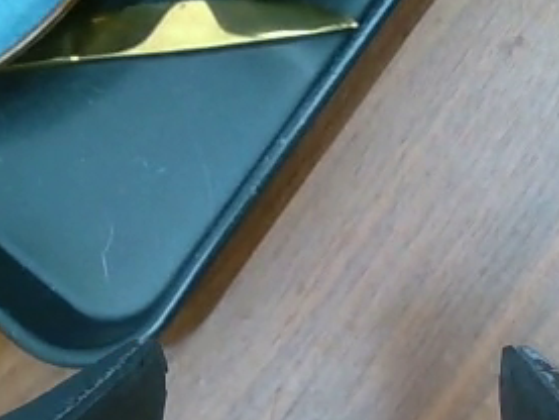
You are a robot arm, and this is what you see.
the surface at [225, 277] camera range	28 cm
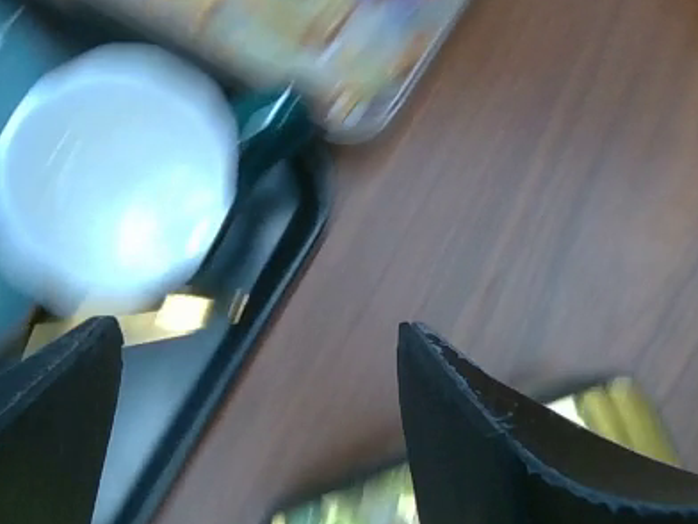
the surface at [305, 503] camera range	32 cm
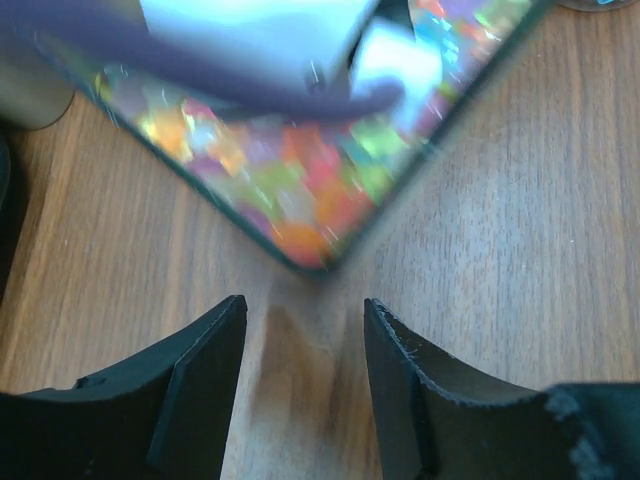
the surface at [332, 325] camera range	17 cm
